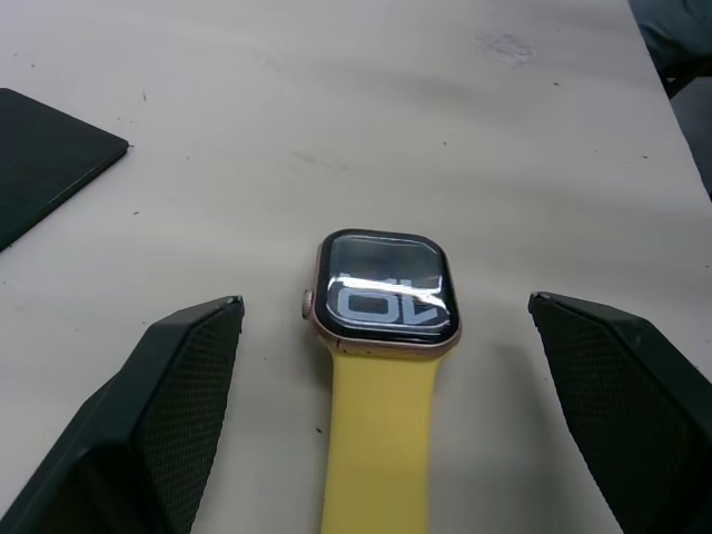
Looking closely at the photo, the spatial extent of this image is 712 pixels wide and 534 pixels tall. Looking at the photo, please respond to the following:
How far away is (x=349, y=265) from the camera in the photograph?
0.110 m

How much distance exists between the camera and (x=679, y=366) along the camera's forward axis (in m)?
0.064

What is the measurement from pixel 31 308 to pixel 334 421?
8.7cm

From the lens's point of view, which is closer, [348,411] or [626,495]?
[626,495]

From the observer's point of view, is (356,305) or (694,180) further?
(694,180)

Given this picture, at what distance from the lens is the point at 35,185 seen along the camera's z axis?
0.130 metres

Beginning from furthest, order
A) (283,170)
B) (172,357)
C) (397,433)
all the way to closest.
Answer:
(283,170), (397,433), (172,357)

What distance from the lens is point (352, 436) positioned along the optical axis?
90mm

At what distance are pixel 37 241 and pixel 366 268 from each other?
98 millimetres

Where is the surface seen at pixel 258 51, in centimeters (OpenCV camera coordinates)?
(-4.3, -9.5, 19.2)

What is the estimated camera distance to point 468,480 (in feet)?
0.327

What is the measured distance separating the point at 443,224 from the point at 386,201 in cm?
2.0

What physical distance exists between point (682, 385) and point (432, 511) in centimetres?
5.9

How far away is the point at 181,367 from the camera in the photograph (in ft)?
0.220

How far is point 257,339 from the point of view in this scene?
11.5cm

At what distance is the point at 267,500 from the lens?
94 mm

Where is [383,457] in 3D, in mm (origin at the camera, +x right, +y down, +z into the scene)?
(6, 39, 88)

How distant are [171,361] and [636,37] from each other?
0.917 ft

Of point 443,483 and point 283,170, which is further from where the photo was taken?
point 283,170

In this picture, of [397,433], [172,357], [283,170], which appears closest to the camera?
[172,357]

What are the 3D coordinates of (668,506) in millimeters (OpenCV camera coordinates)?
(44, 33, 61)

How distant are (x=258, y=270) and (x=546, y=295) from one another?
7.7 cm

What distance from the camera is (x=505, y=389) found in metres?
0.112
